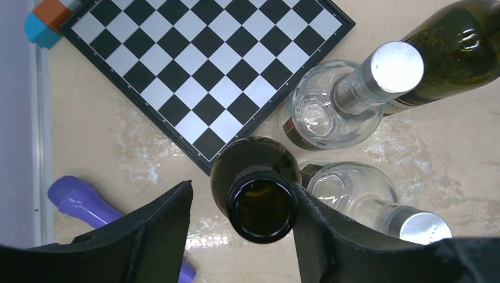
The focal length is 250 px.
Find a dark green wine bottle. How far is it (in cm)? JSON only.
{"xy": [455, 39], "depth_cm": 19.0}
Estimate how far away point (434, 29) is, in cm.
20.2
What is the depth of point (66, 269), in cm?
4.8
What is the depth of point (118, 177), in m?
0.382
